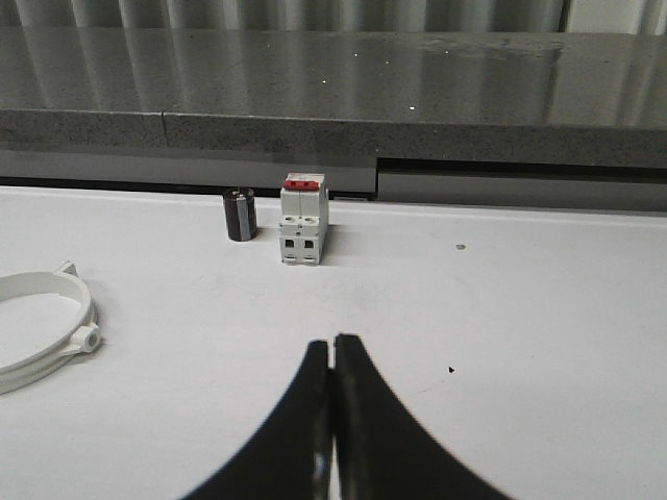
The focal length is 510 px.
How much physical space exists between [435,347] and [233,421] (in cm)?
14.8

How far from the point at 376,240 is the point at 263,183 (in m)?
0.16

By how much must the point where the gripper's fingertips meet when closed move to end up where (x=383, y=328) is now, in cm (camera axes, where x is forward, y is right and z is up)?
(26.9, 3.7, -3.6)

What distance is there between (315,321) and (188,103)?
12.72 inches

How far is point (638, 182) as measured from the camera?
53.3cm

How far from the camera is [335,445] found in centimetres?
9.7

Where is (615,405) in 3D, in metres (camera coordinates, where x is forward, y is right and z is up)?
(0.321, 0.177, -0.104)

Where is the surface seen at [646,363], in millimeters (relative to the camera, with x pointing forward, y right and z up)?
(353, 216, -85)

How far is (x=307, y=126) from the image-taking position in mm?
534

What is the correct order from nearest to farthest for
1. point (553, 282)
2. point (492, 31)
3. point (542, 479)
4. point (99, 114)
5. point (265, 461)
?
1. point (265, 461)
2. point (542, 479)
3. point (553, 282)
4. point (99, 114)
5. point (492, 31)

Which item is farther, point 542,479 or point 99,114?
point 99,114

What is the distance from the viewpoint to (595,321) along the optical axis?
392 mm

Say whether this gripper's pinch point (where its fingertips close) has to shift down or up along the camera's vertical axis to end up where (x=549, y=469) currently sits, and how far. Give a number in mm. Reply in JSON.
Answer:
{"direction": "down", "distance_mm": 95}

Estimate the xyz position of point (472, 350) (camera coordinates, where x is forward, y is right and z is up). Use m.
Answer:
(0.364, 0.101, -0.080)

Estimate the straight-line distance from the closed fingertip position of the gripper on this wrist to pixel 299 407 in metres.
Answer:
0.03

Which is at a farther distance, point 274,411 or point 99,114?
point 99,114

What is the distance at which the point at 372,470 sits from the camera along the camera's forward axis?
2.61 inches

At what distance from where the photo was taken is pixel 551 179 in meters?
0.54

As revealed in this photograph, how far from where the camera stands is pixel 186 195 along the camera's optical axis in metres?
0.59

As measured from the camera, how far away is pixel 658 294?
422 mm

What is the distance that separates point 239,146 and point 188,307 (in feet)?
0.69

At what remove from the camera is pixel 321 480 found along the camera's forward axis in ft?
0.22

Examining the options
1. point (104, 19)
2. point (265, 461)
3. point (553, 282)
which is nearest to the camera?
point (265, 461)

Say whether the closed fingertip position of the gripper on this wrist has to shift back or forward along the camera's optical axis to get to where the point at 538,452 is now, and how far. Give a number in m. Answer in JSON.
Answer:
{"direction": "forward", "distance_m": 0.176}

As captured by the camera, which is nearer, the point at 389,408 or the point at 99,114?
the point at 389,408

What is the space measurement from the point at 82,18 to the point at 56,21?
2.56 inches

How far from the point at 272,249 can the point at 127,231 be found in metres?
0.15
